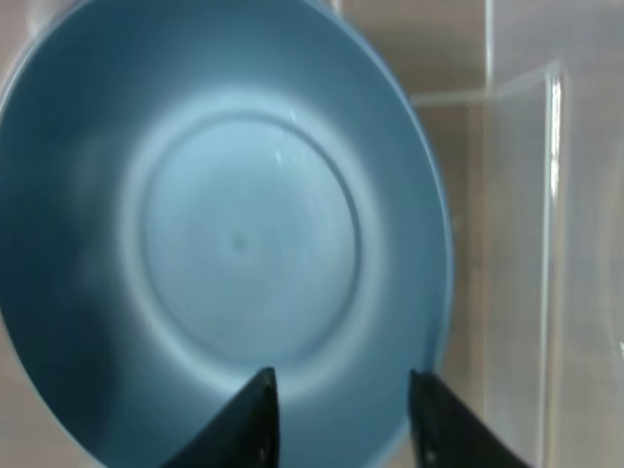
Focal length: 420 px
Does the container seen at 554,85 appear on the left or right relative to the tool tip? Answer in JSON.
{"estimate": "right"}
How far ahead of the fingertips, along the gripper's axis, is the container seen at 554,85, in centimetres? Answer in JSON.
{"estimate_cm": 12.9}
